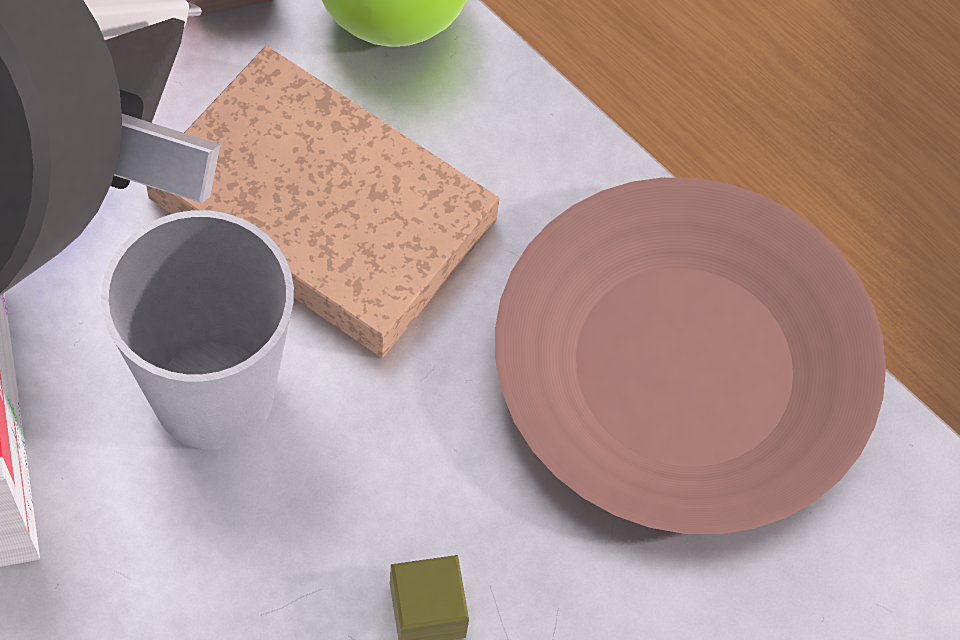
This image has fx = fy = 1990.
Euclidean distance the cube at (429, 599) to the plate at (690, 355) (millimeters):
172
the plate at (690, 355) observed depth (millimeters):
890
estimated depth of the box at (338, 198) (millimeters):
893
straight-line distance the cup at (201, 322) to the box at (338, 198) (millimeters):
85
